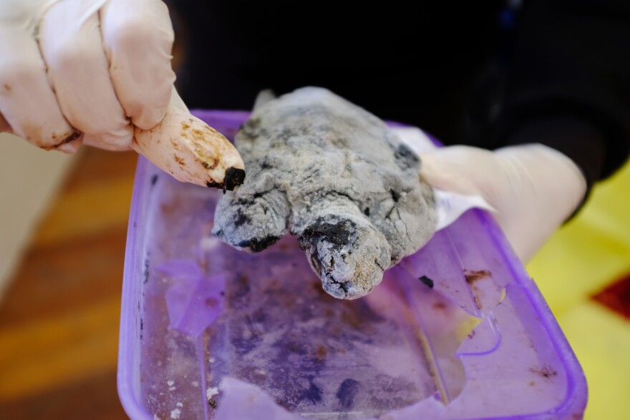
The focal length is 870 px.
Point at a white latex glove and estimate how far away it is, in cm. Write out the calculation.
Location: (512, 187)
Edges: (420, 155), (575, 208)
Size in pixels = sqrt((575 - 420)**2 + (208 - 155)**2) = 164 px
True size ~ 9.7 cm
Distance = focal length * true size / size in pixels = 870 * 9.7 / 164 = 51.5 cm
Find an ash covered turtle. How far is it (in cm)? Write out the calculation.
Location: (328, 190)
Edges: (238, 132), (421, 246)
Size in pixels = sqrt((421 - 238)**2 + (246 - 132)**2) = 216 px
True size ~ 10.6 cm
Distance = focal length * true size / size in pixels = 870 * 10.6 / 216 = 42.7 cm
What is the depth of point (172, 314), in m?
0.45
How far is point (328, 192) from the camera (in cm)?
42.0
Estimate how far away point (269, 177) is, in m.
0.43
